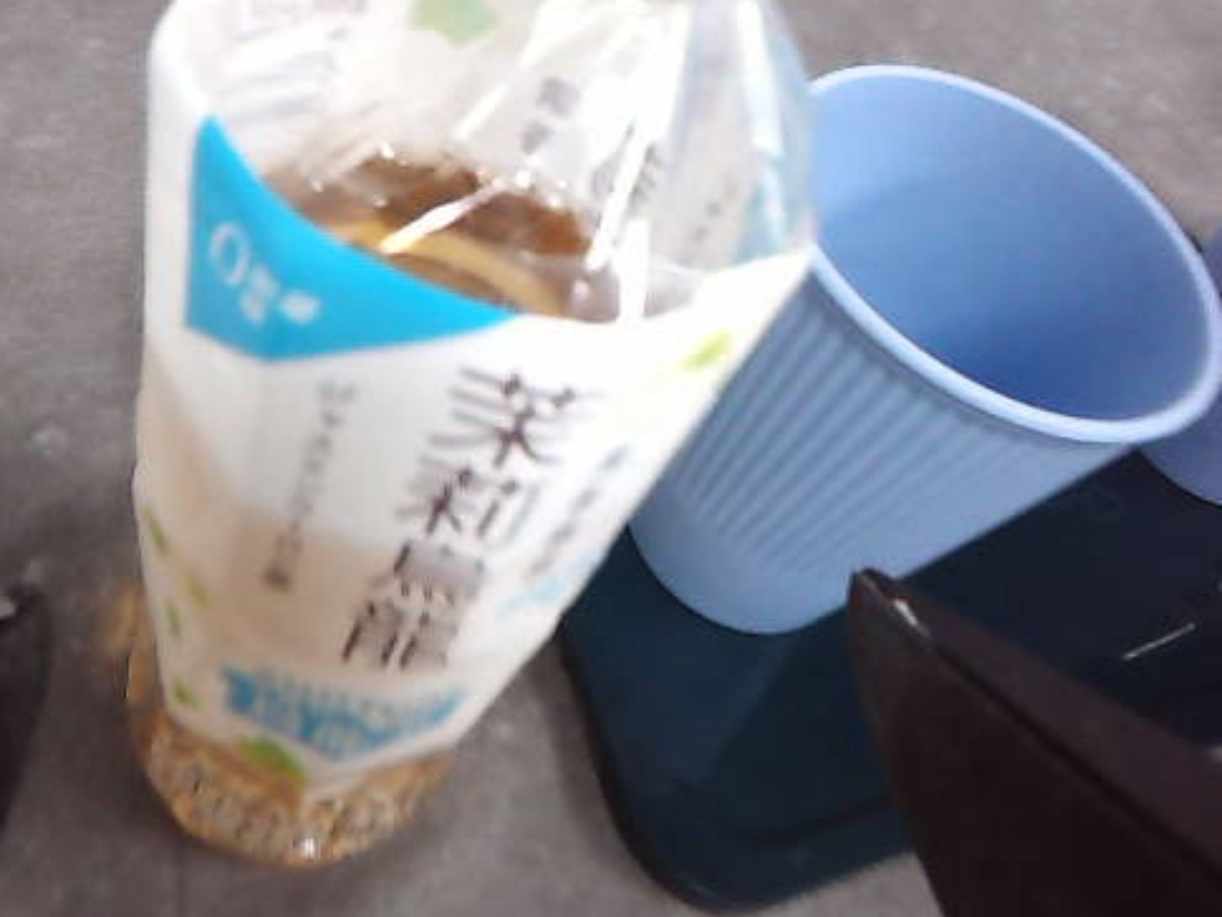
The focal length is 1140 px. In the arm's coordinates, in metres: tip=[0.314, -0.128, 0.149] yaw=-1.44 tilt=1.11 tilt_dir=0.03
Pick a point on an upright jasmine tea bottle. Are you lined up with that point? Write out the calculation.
Upright jasmine tea bottle: at (435, 488)
Going straight down, the gripper lands at: (462, 610)
Error right in the picture: about -0.007 m
Error up in the picture: about -0.001 m
Picture right, in the arm's axes = (cos(yaw), sin(yaw)) = (cos(-1.44), sin(-1.44)) = (0.130, -0.991)
Picture up, in the arm's axes = (-sin(yaw), cos(yaw)) = (0.991, 0.130)
Move = error right * picture right + error up * picture up = -0.007 * (0.130, -0.991) + (-0.001) * (0.991, 0.130) = (-0.002, 0.007) m
Target = tip + move = (0.314, -0.128) + (-0.002, 0.007) = (0.312, -0.121) m
Length of the move = sqrt((-0.002)^2 + 0.007^2) = 0.007 m
Lined up (within 0.02 m)? 0.007 < 0.02, so yes
